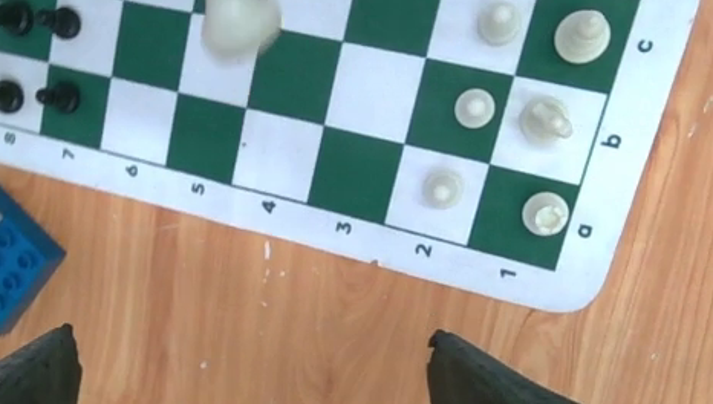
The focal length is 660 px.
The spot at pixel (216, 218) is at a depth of 12 inches.
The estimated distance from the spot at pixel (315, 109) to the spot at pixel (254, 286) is 4 inches.
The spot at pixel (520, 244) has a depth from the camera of 12 inches.
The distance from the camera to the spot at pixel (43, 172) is 13 inches.
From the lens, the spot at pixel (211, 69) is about 12 inches away.
